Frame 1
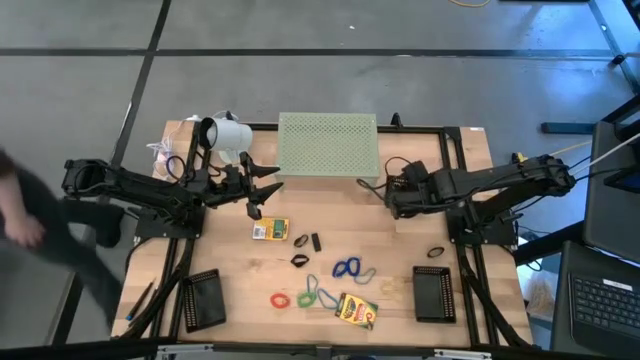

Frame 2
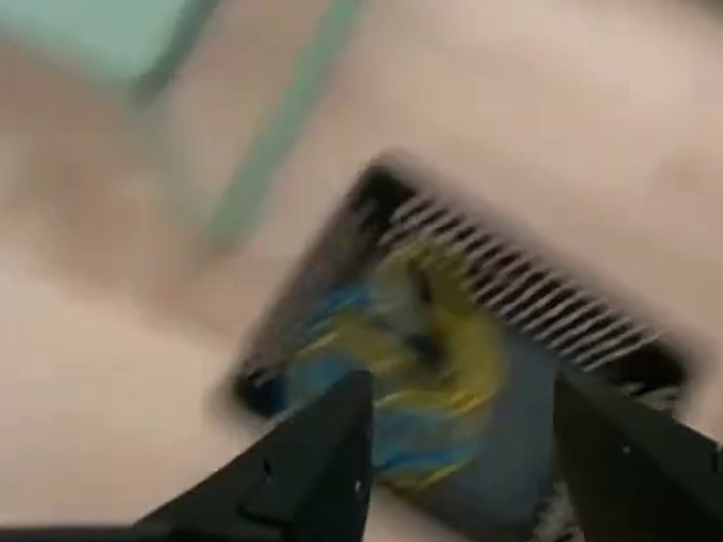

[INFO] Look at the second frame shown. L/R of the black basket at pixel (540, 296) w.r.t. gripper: Right
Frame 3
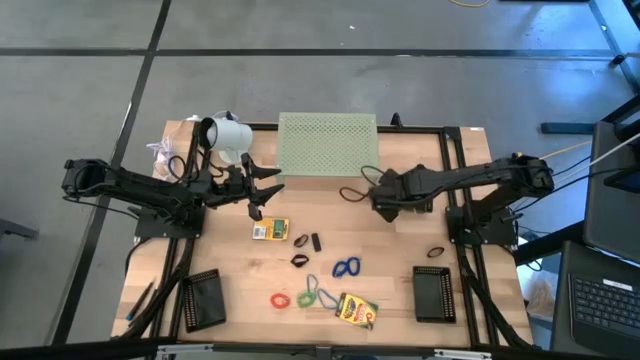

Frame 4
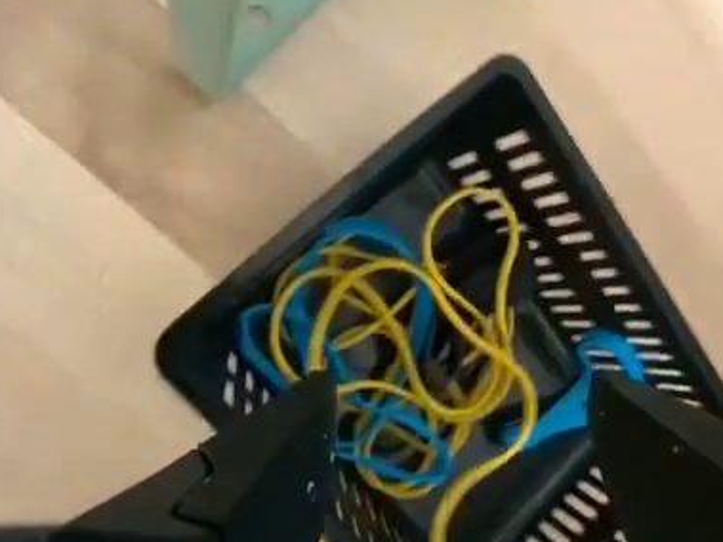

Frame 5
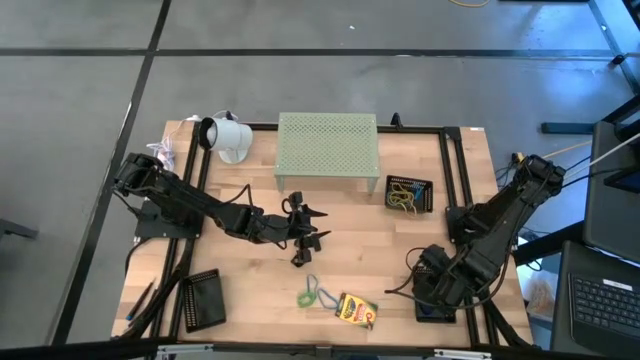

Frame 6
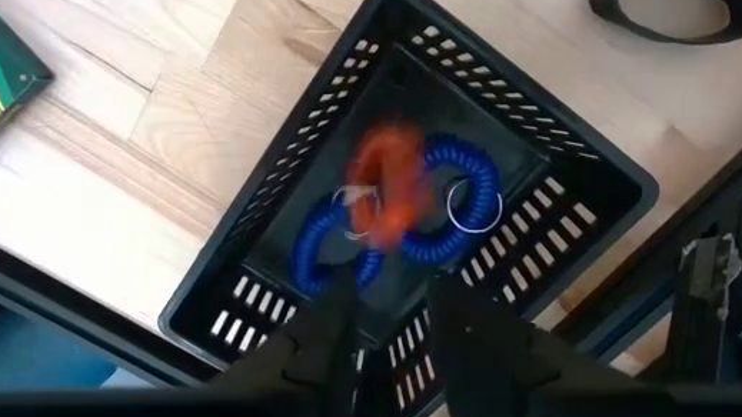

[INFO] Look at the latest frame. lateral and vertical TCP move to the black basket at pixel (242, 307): Left 6 centimetres, down 6 centimetres
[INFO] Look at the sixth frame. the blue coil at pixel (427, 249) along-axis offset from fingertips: 9 centimetres
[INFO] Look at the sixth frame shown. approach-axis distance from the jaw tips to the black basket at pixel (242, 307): 8 centimetres
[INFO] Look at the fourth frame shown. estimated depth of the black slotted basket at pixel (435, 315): 19 centimetres
